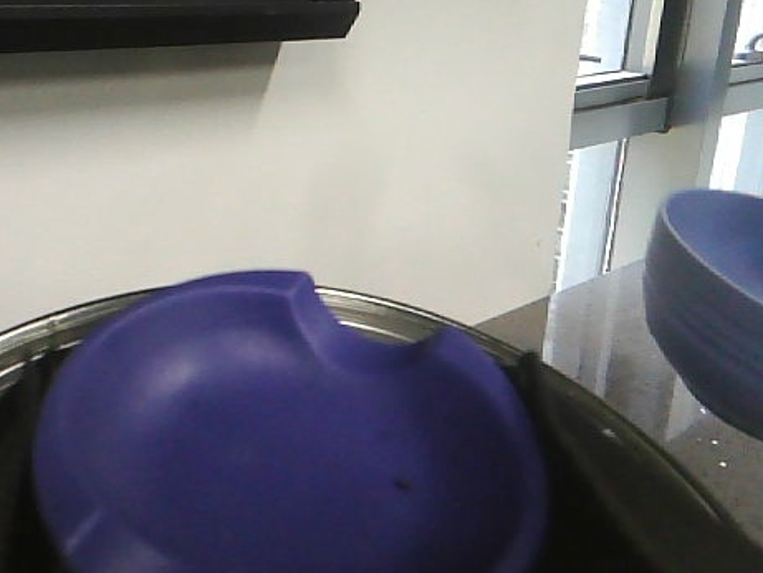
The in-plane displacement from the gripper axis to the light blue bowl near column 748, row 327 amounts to 7.0 inches to the right and 3.6 inches down.
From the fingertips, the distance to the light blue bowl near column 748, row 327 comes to 10.5 inches.
